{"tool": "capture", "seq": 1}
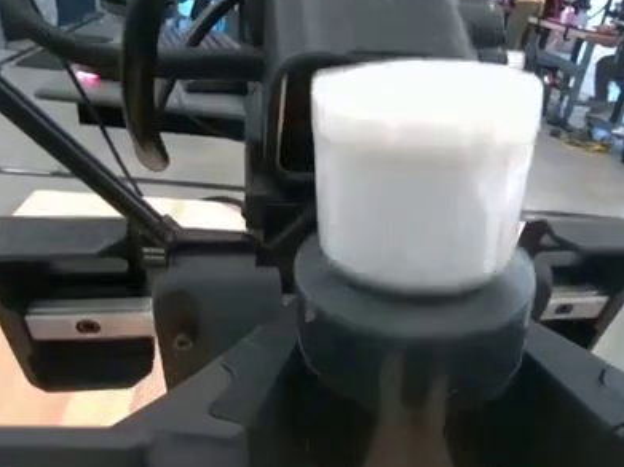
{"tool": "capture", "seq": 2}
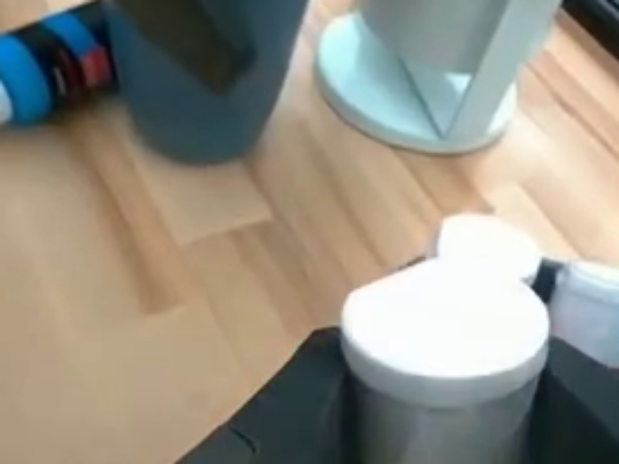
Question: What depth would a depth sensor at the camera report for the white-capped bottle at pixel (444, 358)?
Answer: 8.6 centimeters

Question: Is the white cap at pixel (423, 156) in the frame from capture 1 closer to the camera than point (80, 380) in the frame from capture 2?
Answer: Yes

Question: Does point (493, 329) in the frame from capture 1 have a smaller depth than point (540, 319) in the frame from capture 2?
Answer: Yes

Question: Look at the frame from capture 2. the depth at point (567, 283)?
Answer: 18.0 centimeters

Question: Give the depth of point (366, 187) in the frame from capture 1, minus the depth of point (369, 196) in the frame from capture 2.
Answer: -25.4 centimeters

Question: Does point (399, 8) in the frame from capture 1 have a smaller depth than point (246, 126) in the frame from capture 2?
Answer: Yes

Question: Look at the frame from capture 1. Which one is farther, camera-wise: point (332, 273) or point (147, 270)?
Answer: Point (147, 270)

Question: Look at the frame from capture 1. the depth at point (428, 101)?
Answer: 6.4 centimeters

